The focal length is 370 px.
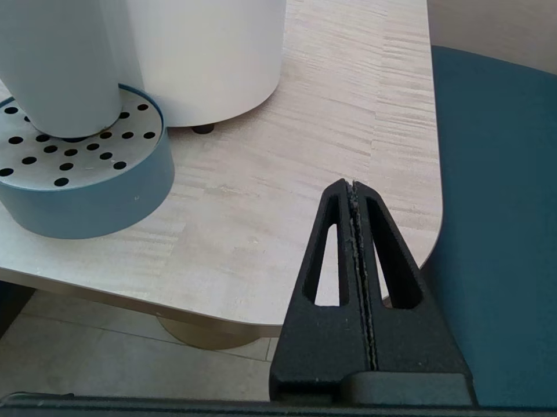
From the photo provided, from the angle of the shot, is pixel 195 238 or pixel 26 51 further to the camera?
pixel 195 238

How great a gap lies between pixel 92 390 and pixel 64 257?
0.834m

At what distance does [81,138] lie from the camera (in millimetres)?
275

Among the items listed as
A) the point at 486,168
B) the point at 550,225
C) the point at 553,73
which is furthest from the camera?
the point at 553,73

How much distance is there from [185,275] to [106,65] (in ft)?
0.487

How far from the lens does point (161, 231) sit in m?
0.286

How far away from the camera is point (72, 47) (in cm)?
22.7

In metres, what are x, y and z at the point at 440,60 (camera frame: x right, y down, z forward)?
(0.494, -0.452, 1.104)

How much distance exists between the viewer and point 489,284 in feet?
2.008

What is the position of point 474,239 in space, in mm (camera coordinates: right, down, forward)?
(368, 58, 672)

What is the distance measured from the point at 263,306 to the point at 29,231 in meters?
0.172

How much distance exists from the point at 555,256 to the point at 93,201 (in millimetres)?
757

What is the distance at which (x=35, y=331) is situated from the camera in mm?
1023

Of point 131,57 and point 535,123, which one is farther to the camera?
point 535,123

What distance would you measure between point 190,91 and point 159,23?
5.6cm

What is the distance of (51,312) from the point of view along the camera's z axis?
1.055 meters

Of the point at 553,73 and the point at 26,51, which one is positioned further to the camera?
the point at 553,73

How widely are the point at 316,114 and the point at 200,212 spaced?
0.170 m

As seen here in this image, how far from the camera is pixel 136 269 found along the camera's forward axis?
0.266 m

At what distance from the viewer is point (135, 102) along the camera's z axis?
302 millimetres

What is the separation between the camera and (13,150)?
0.262 meters

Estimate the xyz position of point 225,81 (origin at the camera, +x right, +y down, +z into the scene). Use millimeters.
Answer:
(-43, -106, 320)

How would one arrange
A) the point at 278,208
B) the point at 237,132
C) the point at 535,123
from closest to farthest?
the point at 278,208, the point at 237,132, the point at 535,123
